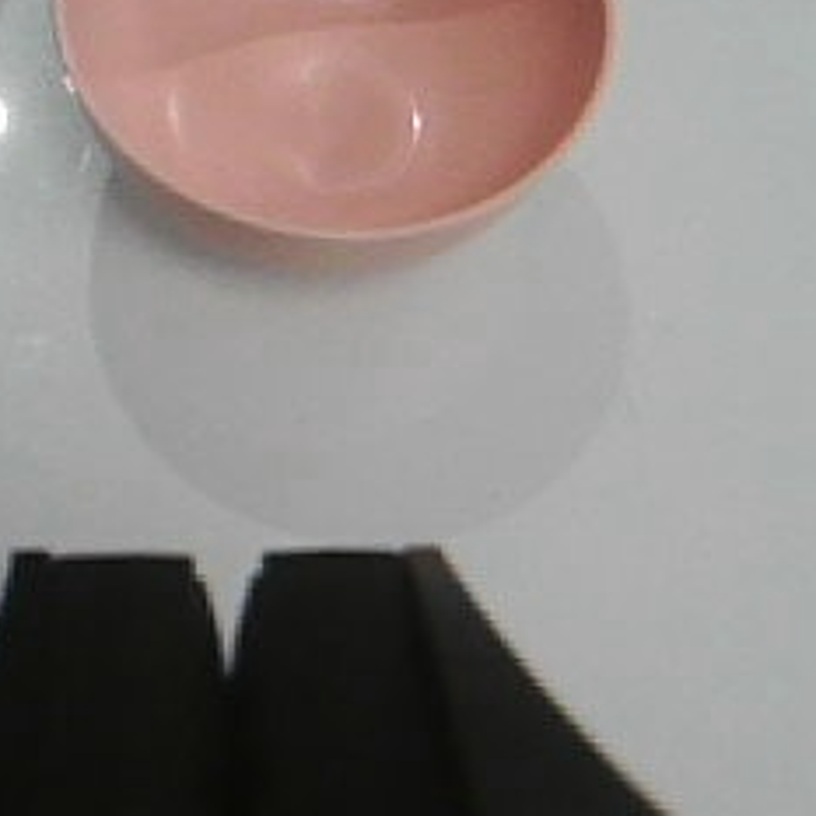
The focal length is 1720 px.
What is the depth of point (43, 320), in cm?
43.0
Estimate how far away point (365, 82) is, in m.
0.452
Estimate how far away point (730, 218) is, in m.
0.449
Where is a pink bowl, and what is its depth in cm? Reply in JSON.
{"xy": [334, 12], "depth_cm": 46.1}
